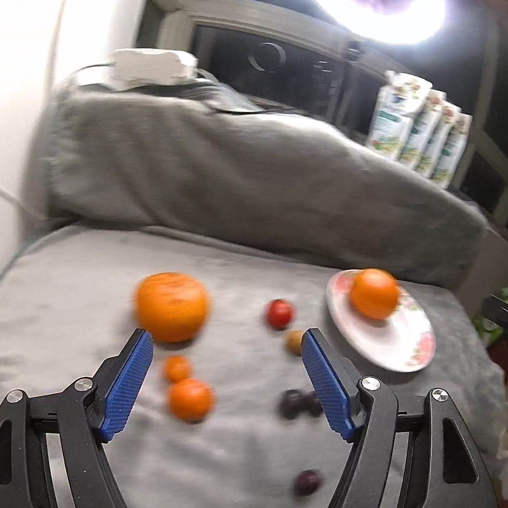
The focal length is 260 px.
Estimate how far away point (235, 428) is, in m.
0.18
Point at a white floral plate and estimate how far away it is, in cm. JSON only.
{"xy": [398, 342], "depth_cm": 28.8}
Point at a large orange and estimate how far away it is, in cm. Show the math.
Pixel: (170, 301)
Edges: (135, 307), (208, 307)
Size in the image = 208 - 135 = 73 px
Actual size ~ 6.7 cm
Distance from the camera = focal length * actual size / size in the image = 260 * 6.7 / 73 = 23.9 cm
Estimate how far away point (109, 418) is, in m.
0.06
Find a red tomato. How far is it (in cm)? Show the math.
Pixel: (279, 310)
Edges: (272, 327), (286, 300)
Size in the image = sqrt((286 - 272)**2 + (327 - 300)**2) = 30 px
Actual size ~ 3.3 cm
Distance from the camera = focal length * actual size / size in the image = 260 * 3.3 / 30 = 28.6 cm
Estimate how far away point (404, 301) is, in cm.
33.1
